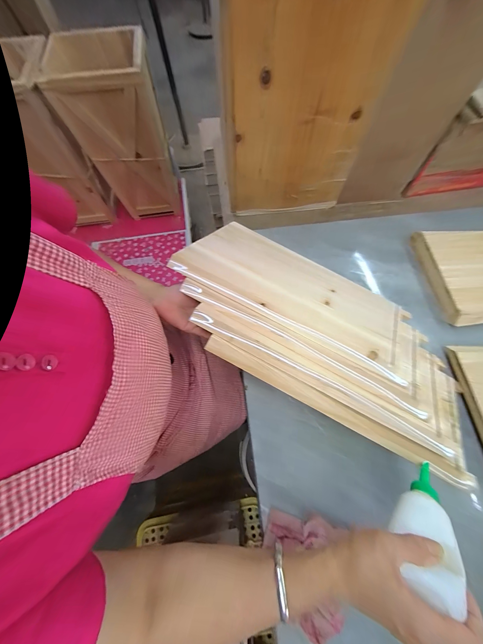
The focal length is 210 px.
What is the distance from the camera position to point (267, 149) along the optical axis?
0.463 m

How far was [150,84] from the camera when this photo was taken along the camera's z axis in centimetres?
66.8

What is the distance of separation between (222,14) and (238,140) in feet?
0.494

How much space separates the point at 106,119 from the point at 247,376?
80.1cm

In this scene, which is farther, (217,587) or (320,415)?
(320,415)

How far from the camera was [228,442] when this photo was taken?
1095 millimetres

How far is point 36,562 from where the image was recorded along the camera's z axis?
5.95 inches

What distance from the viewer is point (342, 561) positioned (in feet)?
0.772

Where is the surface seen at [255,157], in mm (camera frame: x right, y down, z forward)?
(30, -366, 475)

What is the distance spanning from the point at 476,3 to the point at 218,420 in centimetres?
77.6

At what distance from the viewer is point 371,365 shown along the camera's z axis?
13.34 inches

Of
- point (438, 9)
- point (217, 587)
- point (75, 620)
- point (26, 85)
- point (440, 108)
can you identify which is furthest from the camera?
point (26, 85)

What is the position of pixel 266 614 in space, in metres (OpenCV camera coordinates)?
(0.026, 0.306, 0.223)

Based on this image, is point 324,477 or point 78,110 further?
point 78,110

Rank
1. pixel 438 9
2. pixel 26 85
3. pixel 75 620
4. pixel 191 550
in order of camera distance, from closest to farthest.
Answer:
pixel 75 620 < pixel 191 550 < pixel 438 9 < pixel 26 85

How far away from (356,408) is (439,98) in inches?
22.24

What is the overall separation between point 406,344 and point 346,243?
29.7 centimetres

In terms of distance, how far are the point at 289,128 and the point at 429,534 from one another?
26.42 inches

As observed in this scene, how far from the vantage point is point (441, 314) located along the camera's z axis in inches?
18.71

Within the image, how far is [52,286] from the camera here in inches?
7.71

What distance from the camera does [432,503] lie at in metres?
0.265

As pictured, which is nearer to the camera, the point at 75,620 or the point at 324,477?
the point at 75,620

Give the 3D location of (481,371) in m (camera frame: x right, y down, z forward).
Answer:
(0.454, 0.095, 0.404)
